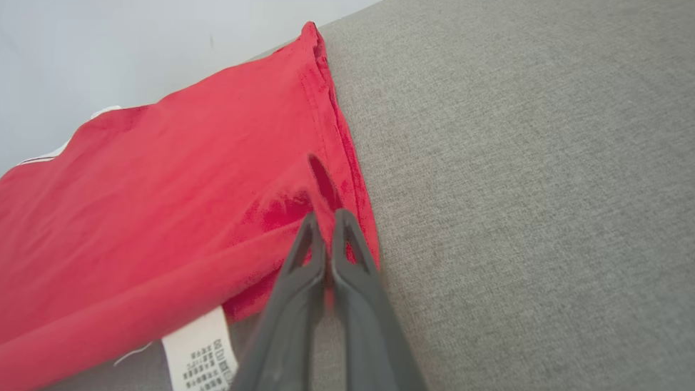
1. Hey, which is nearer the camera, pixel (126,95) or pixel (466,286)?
pixel (466,286)
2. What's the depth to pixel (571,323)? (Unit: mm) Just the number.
117
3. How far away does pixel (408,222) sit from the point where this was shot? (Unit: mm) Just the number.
161
